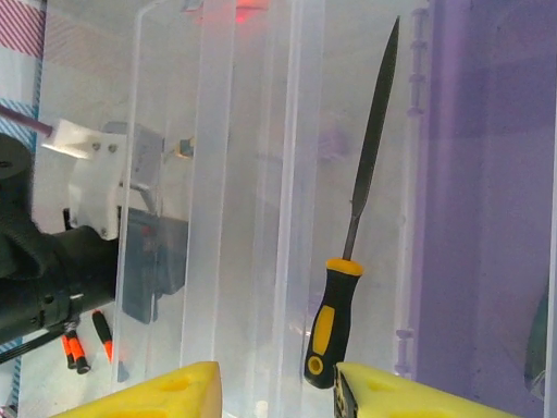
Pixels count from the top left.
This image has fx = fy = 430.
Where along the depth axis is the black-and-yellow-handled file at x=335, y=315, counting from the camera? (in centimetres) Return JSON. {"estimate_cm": 19.5}
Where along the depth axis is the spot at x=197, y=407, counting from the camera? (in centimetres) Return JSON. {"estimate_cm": 6.8}
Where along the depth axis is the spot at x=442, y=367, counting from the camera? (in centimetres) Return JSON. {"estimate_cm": 24.3}
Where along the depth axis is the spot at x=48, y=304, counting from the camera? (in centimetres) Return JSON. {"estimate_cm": 25.1}
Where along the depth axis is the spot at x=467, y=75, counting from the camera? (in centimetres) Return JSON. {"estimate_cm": 25.0}
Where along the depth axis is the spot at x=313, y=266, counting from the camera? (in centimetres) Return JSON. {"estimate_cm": 30.8}
